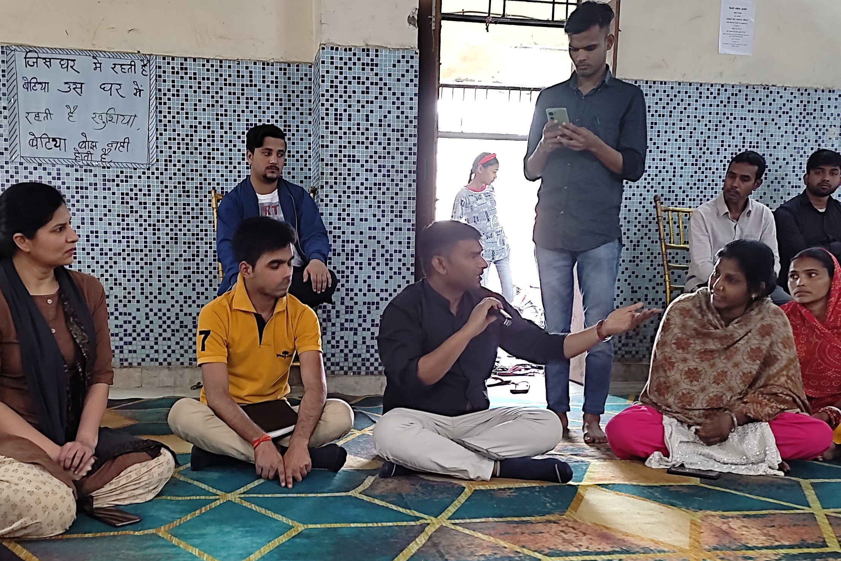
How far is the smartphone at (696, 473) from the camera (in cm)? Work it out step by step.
Opposite edges: (667, 468), (719, 476)
Physical span across the view ≈ 17.7 cm
Apparent span = √((719 - 667)² + (476 - 468)²) = 53 px
Focal length ≈ 730 px
Depth = focal length × physical span / apparent span = 730 × 17.7 / 53 = 243.8 cm
